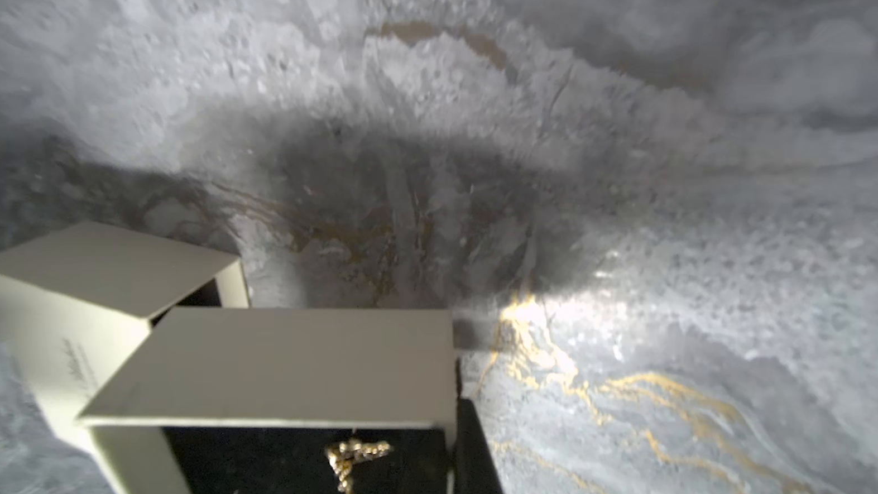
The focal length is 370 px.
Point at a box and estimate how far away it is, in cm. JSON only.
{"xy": [77, 291], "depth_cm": 11.6}
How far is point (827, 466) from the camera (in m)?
0.102
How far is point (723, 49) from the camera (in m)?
0.078
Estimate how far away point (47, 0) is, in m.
0.122
